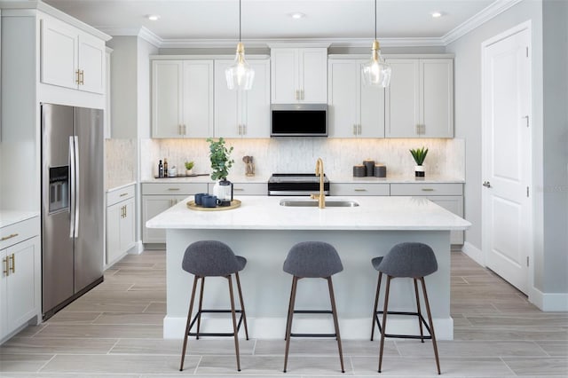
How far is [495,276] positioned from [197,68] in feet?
14.0

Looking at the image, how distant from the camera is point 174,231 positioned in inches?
136

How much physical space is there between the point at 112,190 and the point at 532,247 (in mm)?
4086

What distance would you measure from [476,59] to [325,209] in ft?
9.98

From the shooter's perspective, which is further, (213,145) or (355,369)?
(213,145)

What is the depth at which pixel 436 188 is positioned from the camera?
603 cm

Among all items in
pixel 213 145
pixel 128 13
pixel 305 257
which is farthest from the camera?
pixel 128 13

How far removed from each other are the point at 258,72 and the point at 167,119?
1328mm

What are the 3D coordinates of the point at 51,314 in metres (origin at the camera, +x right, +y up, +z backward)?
(-1.83, -0.99, -3.90)

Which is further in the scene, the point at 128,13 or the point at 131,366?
the point at 128,13

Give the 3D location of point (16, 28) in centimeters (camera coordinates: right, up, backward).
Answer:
(-197, 118, -364)

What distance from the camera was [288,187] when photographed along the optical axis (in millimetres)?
5941

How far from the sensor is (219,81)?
6.36 meters

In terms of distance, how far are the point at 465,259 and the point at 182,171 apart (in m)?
3.81

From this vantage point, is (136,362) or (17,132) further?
(17,132)

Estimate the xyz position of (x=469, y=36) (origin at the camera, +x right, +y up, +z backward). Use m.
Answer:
(2.14, 1.76, -5.72)

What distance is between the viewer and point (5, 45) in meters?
3.65

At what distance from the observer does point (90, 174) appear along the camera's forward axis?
14.4 ft

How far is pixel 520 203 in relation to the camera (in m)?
4.42

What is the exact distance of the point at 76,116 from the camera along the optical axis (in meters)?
4.11

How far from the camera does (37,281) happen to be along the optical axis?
12.0ft

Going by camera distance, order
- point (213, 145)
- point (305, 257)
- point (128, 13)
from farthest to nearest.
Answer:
point (128, 13), point (213, 145), point (305, 257)

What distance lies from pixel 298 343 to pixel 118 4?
366 cm
